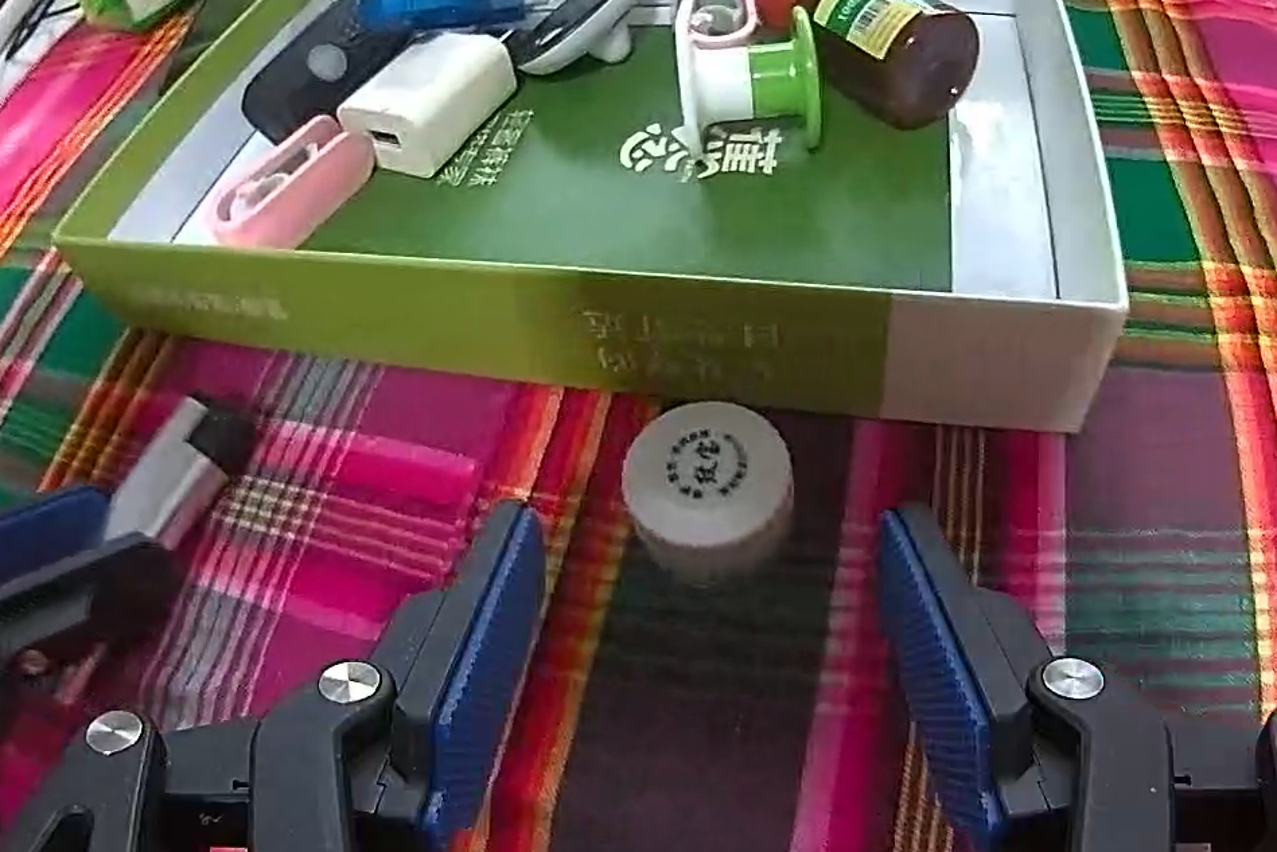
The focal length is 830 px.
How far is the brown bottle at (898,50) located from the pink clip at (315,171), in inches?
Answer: 5.6
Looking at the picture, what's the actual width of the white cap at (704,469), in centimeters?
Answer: 2.6
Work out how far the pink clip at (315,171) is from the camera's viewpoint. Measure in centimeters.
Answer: 19.0
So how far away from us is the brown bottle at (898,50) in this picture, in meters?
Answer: 0.173
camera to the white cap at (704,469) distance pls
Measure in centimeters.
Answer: 12.5
